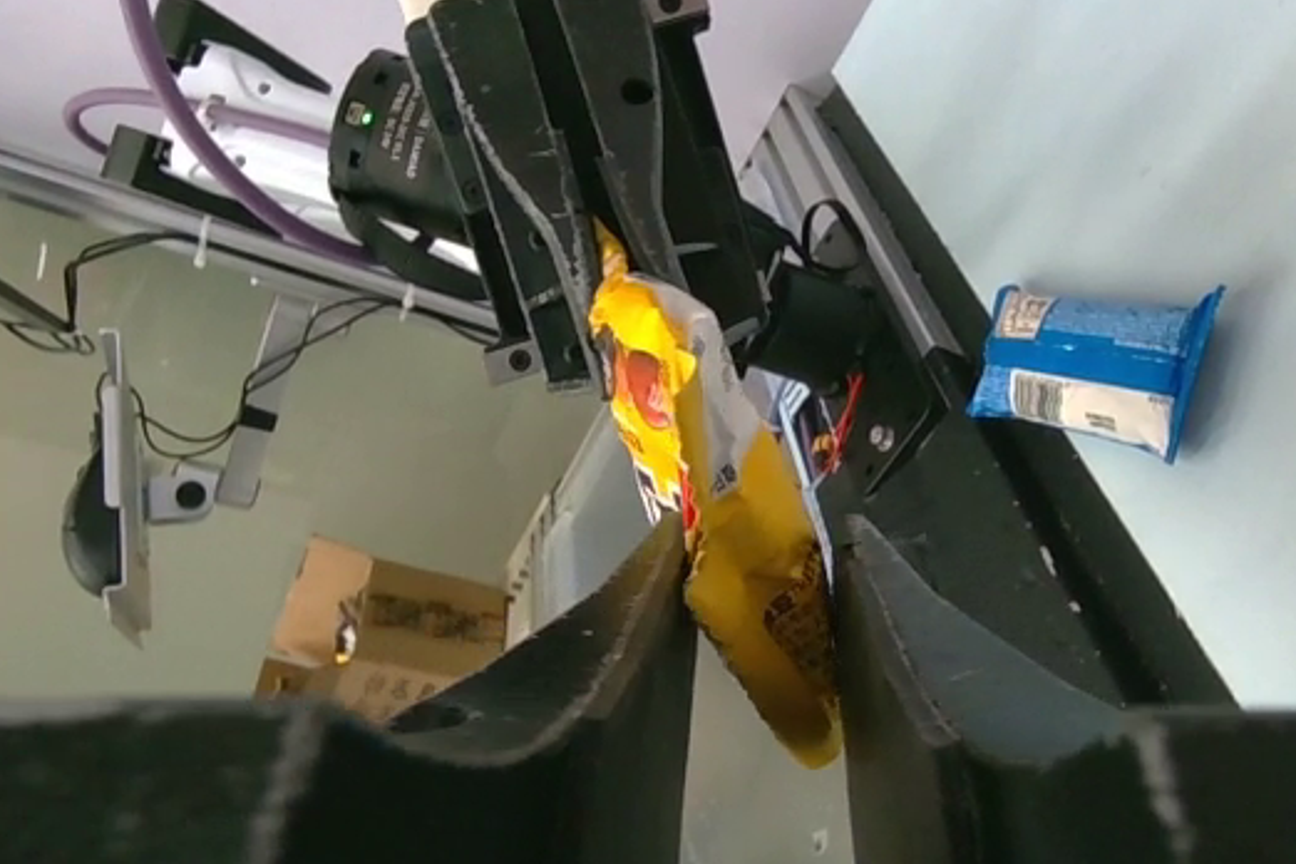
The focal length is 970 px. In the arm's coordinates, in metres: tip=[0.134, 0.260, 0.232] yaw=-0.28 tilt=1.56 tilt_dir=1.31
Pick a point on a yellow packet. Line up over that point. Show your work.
Yellow packet: at (708, 463)
Going straight down, the gripper lands at: (765, 527)
Offset right in the image ≈ 0.014 m, ignoring height (the point only appears left of the landing spot because of the viewpoint)
Offset up in the image ≈ -0.002 m
Image right, in the arm's axes = (cos(yaw), sin(yaw)) = (cos(-0.28), sin(-0.28)) = (0.961, -0.276)
Image up, in the arm's axes = (-sin(yaw), cos(yaw)) = (0.276, 0.961)
Move = offset right · image right + offset up · image up = 0.014 · (0.961, -0.276) + (-0.002) · (0.276, 0.961) = (0.013, -0.006) m
Target = tip + move = (0.134, 0.260) + (0.013, -0.006) = (0.147, 0.254) m
Length of the move = √(0.013² + (-0.006)²) = 0.014 m
Lined up before the move (within 0.02 m)? 0.014 < 0.02, so yes
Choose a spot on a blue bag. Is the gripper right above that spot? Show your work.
Blue bag: at (1101, 368)
Going straight down, the gripper lands at: (765, 527)
Offset right in the image ≈ -0.064 m, ignoring height (the point only appears right of the landing spot because of the viewpoint)
Offset up in the image ≈ 0.165 m
Image right, in the arm's axes = (cos(yaw), sin(yaw)) = (cos(-0.28), sin(-0.28)) = (0.961, -0.276)
Image up, in the arm's axes = (-sin(yaw), cos(yaw)) = (0.276, 0.961)
Move = offset right · image right + offset up · image up = -0.064 · (0.961, -0.276) + 0.165 · (0.276, 0.961) = (-0.016, 0.176) m
Target = tip + move = (0.134, 0.260) + (-0.016, 0.176) = (0.118, 0.436) m
Length of the move = √((-0.016)² + 0.176²) = 0.177 m
Lined up (within 0.02 m)? 0.177 ≥ 0.02, so no
